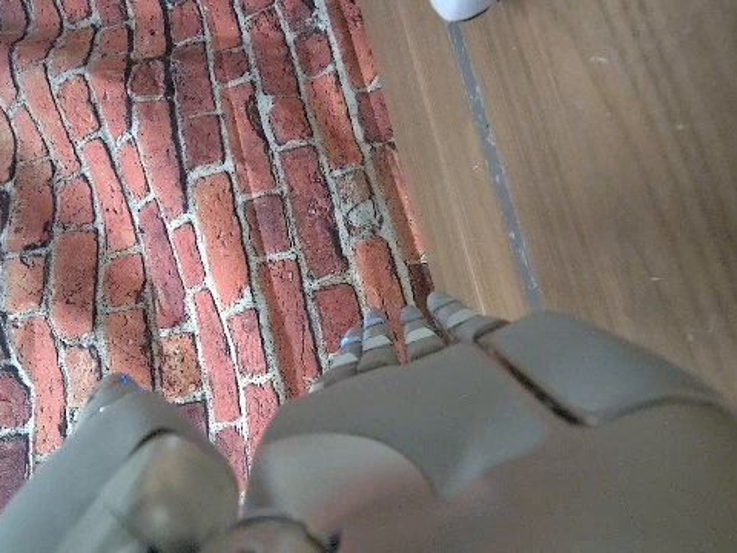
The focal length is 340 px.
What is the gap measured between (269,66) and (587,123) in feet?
1.788

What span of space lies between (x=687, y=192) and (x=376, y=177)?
435 mm

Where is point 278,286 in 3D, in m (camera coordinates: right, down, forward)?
(-0.128, 0.013, 0.465)

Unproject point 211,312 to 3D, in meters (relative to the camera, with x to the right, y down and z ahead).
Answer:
(-0.233, 0.049, 0.473)

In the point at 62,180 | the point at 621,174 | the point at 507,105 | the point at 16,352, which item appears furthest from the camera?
the point at 62,180

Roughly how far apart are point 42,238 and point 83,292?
0.403 feet

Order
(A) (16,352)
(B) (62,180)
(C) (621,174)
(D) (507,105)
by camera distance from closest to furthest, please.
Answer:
(C) (621,174) < (D) (507,105) < (A) (16,352) < (B) (62,180)

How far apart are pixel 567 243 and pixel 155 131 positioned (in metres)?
0.557

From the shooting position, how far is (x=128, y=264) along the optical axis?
51.0 centimetres

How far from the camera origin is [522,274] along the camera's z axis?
0.851 feet

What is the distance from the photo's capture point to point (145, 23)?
609 millimetres

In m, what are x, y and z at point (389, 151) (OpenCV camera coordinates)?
(0.028, -0.184, 0.564)

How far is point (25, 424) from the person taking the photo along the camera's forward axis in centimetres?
43.9

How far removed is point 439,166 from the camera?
372 millimetres

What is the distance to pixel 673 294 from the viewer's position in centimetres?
14.9

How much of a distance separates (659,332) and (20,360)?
70.3 centimetres

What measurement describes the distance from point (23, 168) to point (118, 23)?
1.029 ft

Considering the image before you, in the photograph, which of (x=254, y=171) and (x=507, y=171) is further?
(x=254, y=171)

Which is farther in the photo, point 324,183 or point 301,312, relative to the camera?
point 324,183

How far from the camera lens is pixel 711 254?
132 mm

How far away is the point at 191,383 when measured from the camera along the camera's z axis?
18.69 inches

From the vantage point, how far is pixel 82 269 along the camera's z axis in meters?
0.482

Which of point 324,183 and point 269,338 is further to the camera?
point 324,183
